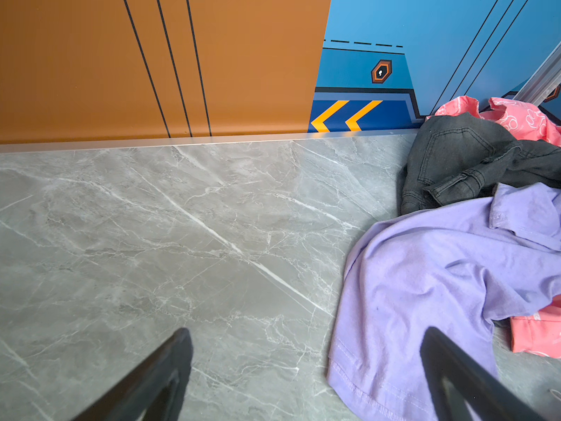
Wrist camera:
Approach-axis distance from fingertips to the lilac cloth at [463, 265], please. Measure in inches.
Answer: 7.1in more.
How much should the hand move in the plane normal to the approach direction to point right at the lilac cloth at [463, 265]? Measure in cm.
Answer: It's 20.4cm right and 11.5cm down in the gripper's frame.
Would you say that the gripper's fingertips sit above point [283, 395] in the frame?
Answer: Yes.
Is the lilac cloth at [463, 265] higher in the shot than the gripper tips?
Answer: Yes.
